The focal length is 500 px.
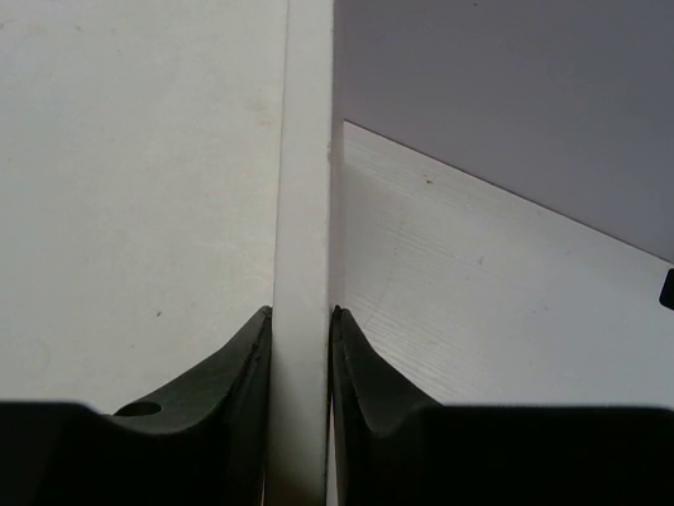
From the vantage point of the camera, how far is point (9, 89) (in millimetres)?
181

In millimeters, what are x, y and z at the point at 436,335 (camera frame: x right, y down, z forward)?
(79, 66, 394)

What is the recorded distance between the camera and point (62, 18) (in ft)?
0.613

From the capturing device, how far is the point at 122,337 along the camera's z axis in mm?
158

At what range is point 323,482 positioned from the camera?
0.109 metres

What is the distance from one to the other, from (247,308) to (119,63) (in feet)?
0.341

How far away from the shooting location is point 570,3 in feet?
0.825

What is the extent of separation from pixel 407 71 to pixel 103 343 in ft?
0.918

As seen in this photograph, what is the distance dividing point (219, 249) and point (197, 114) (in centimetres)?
5.0

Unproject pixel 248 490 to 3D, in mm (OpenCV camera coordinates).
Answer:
(-18, 48, 99)

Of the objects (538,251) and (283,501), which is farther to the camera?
(538,251)

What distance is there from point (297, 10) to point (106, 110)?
8.1 centimetres

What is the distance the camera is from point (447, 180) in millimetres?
432

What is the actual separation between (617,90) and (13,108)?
30.0 cm

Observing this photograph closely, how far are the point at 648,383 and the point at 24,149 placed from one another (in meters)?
0.431

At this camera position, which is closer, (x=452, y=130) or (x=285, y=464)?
(x=285, y=464)

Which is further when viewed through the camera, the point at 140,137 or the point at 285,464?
the point at 140,137

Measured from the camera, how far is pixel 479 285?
1.330 ft

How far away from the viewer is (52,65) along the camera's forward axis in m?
0.182

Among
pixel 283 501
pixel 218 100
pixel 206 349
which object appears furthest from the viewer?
pixel 218 100

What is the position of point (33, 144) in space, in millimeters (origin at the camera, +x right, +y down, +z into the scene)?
(-110, -39, 176)

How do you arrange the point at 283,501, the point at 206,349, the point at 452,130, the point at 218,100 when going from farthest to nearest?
the point at 452,130 > the point at 218,100 > the point at 206,349 > the point at 283,501

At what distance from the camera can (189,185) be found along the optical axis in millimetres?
169
